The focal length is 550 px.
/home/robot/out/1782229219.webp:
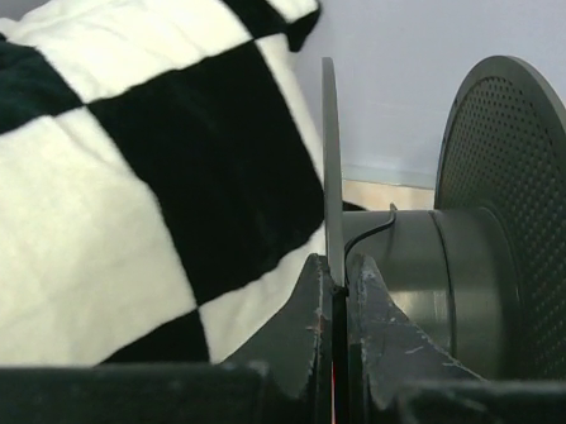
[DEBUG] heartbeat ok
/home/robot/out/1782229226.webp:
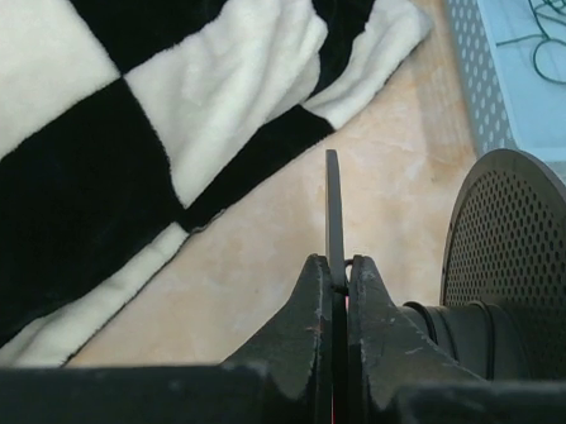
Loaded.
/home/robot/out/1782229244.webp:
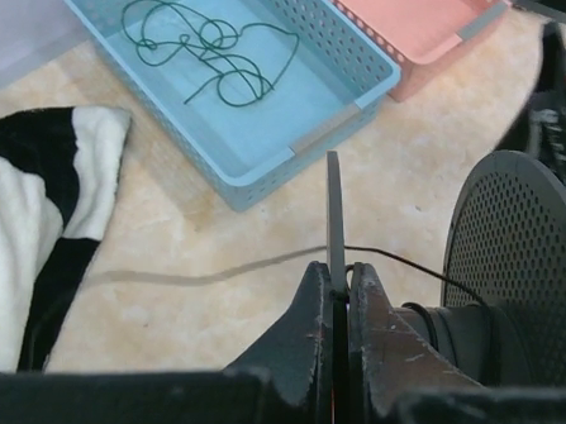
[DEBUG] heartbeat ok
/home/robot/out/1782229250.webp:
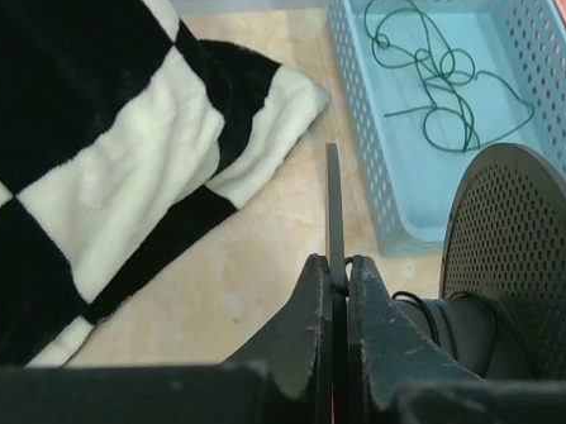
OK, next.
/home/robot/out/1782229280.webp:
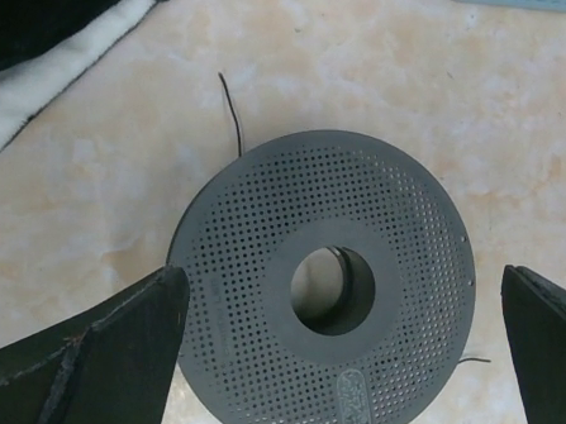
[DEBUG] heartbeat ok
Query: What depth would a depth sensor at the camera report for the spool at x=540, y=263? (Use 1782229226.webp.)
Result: Somewhere near 15.4 cm.
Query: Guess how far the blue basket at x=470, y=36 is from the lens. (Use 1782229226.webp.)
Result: Close to 42.2 cm.
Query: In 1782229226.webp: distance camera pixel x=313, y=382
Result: 7.4 cm, roughly.
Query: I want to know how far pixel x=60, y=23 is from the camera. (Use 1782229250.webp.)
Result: I'd say 31.7 cm.
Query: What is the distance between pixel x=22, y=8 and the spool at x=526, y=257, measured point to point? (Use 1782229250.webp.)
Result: 28.1 cm
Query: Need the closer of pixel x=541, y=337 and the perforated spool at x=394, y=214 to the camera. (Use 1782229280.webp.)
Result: Pixel x=541, y=337 sits closer.
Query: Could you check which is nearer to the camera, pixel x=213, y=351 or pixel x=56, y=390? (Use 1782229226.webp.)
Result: Pixel x=56, y=390 is closer to the camera.
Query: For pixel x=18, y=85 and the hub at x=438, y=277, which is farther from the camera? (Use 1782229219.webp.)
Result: Probably pixel x=18, y=85.
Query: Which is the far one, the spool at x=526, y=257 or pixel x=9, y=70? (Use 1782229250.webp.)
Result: I'd go with pixel x=9, y=70.
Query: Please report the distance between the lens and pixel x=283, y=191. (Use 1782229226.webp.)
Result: It's about 42.5 cm away.
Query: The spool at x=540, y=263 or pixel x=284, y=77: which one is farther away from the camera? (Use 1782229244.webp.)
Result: Pixel x=284, y=77 lies farther out.
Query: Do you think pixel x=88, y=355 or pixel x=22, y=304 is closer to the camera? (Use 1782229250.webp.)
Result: Pixel x=22, y=304 is in front.
